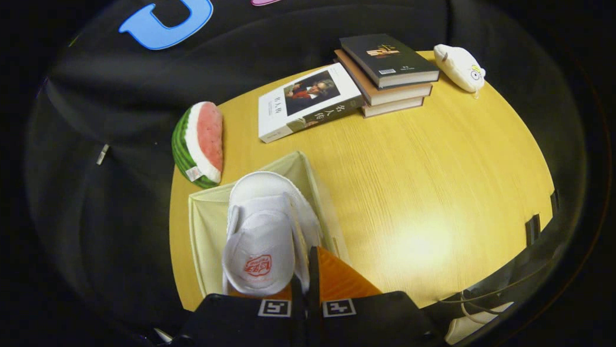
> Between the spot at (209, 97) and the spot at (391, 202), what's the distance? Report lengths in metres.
around 0.741 m
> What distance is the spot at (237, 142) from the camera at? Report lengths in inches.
around 20.5 in
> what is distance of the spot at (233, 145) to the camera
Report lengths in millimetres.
around 521 mm
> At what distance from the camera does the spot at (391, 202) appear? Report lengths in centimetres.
around 34.8 cm
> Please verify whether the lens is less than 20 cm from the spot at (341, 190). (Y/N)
N
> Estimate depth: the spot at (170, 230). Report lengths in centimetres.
around 48.3 cm
